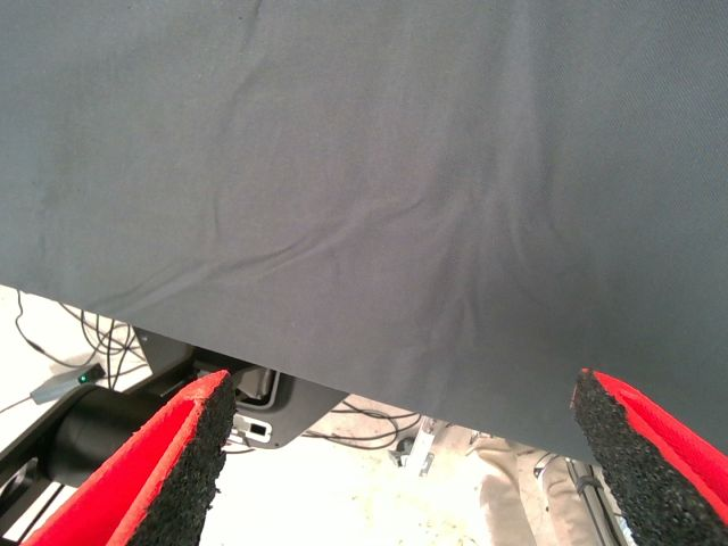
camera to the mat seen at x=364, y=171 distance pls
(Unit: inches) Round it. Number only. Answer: 10
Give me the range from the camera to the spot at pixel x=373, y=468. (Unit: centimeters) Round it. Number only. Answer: 159
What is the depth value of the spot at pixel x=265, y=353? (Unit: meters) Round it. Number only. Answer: 0.30
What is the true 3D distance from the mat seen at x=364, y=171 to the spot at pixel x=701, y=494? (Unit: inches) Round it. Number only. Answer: 8
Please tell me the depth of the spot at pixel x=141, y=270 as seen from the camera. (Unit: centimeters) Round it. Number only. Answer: 29
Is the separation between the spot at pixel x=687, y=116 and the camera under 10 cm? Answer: no
